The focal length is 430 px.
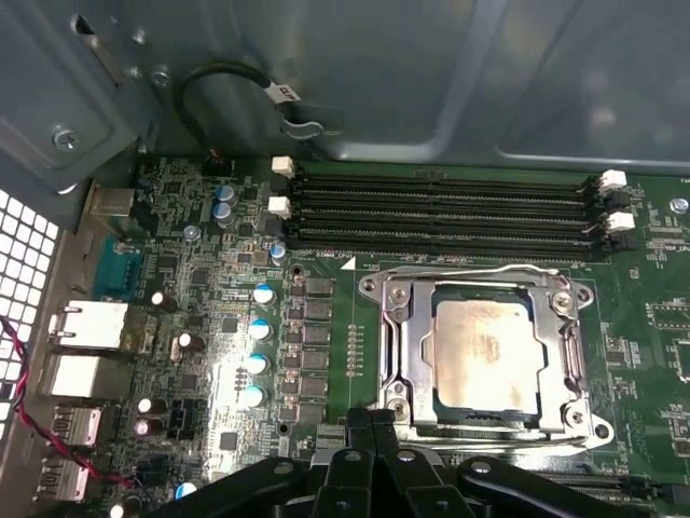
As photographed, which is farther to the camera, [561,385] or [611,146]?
[611,146]

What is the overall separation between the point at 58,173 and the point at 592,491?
224 millimetres

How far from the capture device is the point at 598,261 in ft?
0.628

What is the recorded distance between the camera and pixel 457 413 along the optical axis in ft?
0.547

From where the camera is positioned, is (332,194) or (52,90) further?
(332,194)

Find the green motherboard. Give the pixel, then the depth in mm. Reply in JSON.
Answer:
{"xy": [325, 357], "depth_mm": 173}

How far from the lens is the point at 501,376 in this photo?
0.552 feet

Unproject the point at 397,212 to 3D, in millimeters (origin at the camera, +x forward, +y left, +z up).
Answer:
(198, -25, 24)

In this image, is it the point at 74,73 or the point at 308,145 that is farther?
the point at 308,145

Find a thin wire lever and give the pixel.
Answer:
(474,271)

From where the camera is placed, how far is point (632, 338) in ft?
0.593

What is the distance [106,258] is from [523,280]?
17.9 cm

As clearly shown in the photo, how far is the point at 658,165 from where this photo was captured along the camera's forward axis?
0.201m

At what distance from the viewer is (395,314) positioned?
0.180 meters

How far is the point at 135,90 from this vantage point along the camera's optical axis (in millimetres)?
152

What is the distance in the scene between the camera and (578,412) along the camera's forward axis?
0.164m

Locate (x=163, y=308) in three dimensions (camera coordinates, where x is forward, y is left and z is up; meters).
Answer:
(0.178, 0.075, -0.018)

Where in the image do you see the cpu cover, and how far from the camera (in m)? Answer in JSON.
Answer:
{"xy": [394, 345], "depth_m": 0.176}

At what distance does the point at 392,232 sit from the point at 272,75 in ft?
0.272
